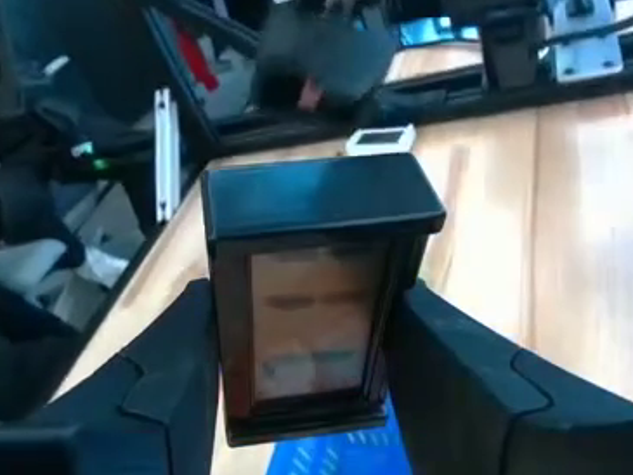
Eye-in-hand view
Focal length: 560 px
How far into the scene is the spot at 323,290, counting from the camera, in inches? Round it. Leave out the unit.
3

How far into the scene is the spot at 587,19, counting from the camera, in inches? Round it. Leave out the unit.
21

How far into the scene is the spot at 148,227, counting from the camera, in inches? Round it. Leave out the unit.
25

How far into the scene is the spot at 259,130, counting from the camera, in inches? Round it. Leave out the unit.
27

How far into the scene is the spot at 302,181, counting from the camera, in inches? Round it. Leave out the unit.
3

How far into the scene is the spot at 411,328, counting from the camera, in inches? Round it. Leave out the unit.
4

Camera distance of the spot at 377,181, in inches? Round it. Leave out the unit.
3

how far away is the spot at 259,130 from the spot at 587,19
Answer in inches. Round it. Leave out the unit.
14

